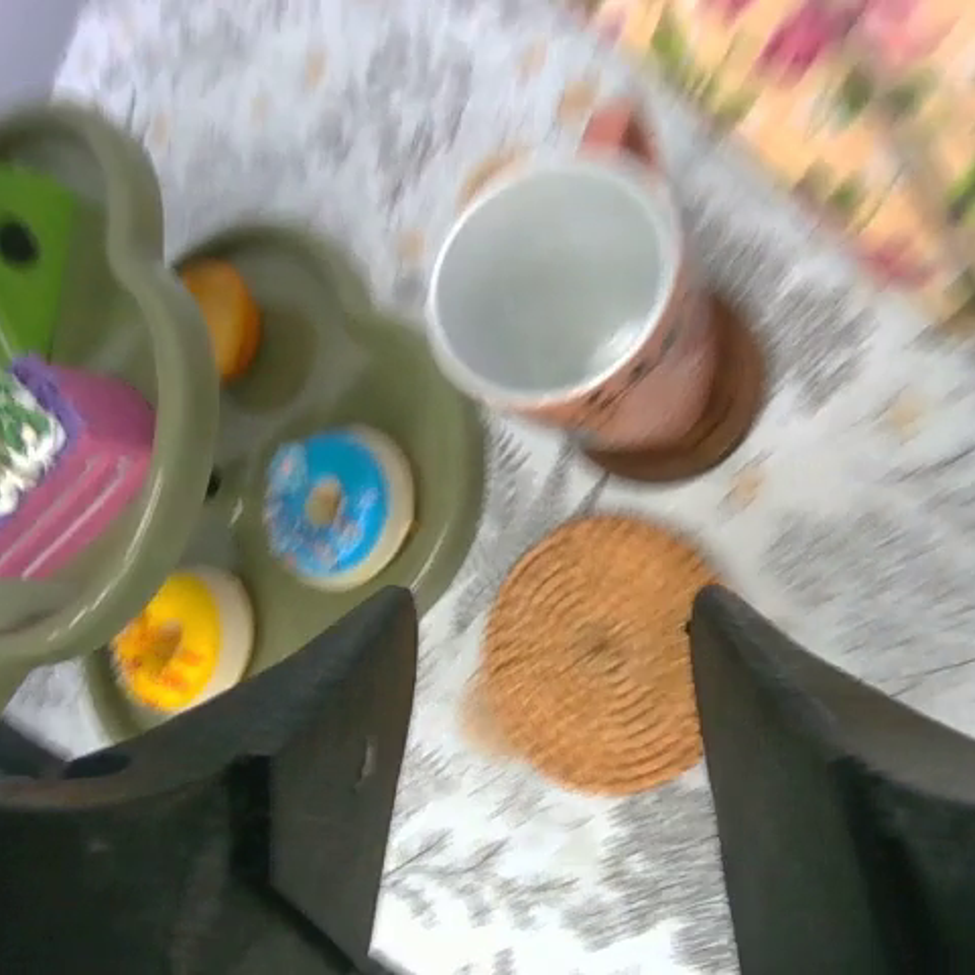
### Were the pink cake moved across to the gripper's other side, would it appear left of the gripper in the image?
no

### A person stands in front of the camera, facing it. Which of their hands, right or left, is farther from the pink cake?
left

